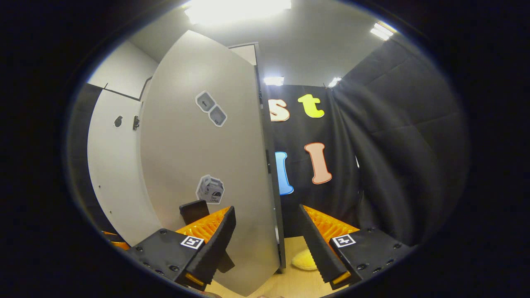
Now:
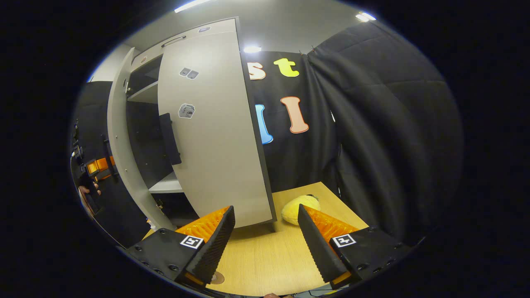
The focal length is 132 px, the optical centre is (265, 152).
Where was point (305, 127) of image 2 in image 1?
[328, 177]
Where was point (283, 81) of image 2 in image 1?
[308, 123]
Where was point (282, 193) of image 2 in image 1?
[296, 238]
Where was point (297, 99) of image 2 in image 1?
[322, 145]
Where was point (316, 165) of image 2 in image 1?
[335, 213]
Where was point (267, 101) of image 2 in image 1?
[290, 147]
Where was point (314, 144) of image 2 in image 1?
[336, 193]
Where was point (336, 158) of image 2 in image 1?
[356, 205]
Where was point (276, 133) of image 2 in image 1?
[297, 184]
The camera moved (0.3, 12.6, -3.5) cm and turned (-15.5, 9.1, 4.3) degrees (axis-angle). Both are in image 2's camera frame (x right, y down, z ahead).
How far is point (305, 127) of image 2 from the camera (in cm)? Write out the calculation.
Same point in image 1: (328, 177)
Lens distortion: too large to triangulate
Depth ≈ 93.5 cm
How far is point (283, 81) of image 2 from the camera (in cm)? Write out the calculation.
Same point in image 1: (308, 123)
Lens distortion: too large to triangulate
Depth ≈ 87.7 cm
